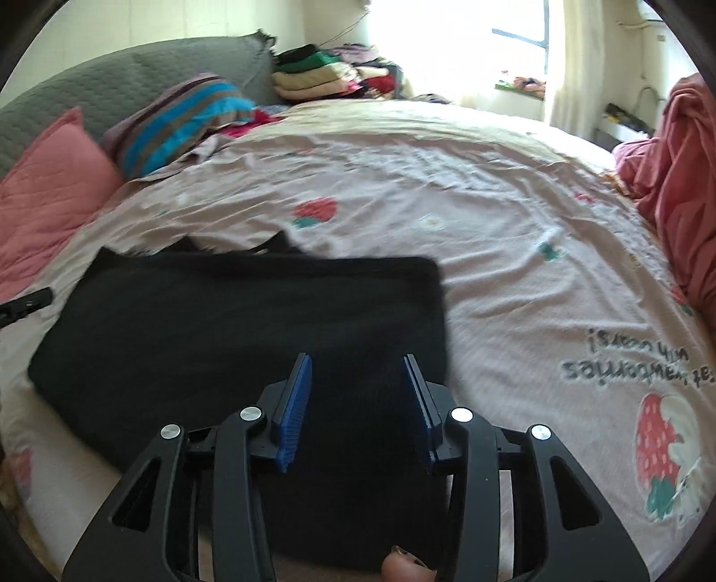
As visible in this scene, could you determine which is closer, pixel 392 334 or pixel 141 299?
pixel 392 334

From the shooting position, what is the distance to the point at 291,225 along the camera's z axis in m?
0.317

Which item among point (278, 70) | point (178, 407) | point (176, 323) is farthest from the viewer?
point (278, 70)

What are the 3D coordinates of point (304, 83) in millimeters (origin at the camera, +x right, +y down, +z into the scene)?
(-327, -1351, 1358)

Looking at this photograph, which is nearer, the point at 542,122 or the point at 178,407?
the point at 178,407

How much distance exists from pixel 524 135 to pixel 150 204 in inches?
47.14

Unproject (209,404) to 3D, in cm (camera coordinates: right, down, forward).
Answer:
(-8.8, 6.7, 13.9)

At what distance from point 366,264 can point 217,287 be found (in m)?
0.138

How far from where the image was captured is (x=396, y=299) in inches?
7.89

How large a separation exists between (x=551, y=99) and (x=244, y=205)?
273.6cm

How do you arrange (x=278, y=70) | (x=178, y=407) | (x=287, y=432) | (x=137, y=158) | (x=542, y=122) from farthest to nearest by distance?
1. (x=542, y=122)
2. (x=278, y=70)
3. (x=137, y=158)
4. (x=178, y=407)
5. (x=287, y=432)

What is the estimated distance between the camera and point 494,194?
34.6cm

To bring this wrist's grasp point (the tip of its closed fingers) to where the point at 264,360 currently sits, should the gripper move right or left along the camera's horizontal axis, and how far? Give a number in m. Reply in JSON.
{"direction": "left", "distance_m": 0.059}

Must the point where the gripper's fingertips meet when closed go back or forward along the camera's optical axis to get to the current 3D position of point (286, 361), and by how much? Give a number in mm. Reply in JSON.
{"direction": "forward", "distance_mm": 36}

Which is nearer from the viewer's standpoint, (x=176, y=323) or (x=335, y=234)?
(x=176, y=323)

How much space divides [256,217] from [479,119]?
1112 mm

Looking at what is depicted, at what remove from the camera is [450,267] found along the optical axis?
249mm

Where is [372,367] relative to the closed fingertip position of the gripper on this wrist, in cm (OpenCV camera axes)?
(1.0, 0.8, 3.4)

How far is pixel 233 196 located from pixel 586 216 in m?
0.544

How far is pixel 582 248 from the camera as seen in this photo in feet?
0.848

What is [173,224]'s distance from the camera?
326 mm

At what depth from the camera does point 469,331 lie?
19.6 cm

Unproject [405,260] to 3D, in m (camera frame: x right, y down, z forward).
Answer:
(0.041, -0.027, 0.221)

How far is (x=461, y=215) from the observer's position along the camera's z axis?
31.4 cm

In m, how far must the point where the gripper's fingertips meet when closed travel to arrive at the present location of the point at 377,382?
0.033

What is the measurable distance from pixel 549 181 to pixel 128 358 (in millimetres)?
609

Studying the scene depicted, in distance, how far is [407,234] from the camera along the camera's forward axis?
290 mm
